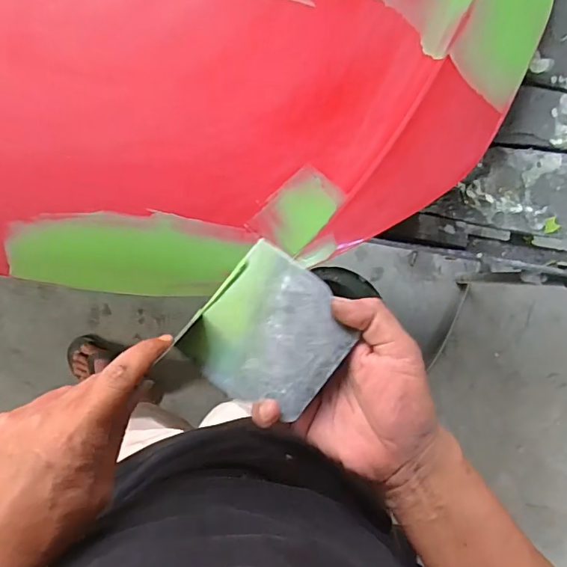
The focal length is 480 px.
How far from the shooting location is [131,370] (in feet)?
0.95

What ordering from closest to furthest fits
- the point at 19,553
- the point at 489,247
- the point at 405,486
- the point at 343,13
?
1. the point at 19,553
2. the point at 405,486
3. the point at 343,13
4. the point at 489,247

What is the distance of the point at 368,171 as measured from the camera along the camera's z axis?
59.7 cm

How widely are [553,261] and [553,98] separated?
9.78 inches

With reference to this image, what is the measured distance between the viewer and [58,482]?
0.27 meters

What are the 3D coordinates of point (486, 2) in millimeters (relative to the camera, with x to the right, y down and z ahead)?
(265, -367, 623)

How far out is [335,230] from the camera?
0.60m

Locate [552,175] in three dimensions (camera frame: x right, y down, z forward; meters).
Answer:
(0.406, -0.163, 0.721)

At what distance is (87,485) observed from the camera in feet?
0.91

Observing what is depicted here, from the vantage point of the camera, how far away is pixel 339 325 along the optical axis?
336mm

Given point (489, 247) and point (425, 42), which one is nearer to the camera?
point (425, 42)

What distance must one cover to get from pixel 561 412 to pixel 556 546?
0.42m

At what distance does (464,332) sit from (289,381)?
1.21 meters

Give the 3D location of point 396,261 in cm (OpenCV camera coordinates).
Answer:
(33.1, -6.4, 139.3)

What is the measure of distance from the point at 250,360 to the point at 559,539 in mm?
1604

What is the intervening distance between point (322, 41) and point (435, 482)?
49.9cm

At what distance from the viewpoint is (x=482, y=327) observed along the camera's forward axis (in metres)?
1.41

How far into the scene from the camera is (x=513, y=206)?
71.7cm

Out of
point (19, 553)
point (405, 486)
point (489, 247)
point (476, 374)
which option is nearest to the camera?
point (19, 553)

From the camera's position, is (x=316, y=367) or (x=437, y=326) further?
(x=437, y=326)

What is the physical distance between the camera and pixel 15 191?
555mm

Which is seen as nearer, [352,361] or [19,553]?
[19,553]

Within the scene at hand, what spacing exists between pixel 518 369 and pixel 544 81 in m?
0.94
